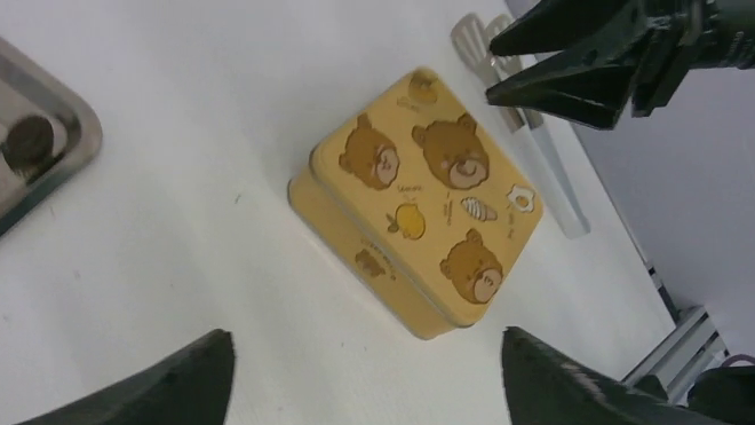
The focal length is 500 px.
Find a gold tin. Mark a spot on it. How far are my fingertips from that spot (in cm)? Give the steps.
Where the fingertips would meet: at (366, 338), depth ≈ 14.9 cm
Gold tin: at (410, 191), depth ≈ 39.4 cm
Forward = object depth − fingertip depth = 39.4 − 14.9 = 24.5 cm
Right of the fingertips ≈ 3.2 cm
Down from the fingertips ≈ -8.6 cm
Total distance = √(forward² + right² + down²) = √(24.5² + 3.2² + (-8.6)²) = 26.2 cm
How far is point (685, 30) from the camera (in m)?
0.223
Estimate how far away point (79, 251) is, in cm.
30.7
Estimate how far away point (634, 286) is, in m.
0.630
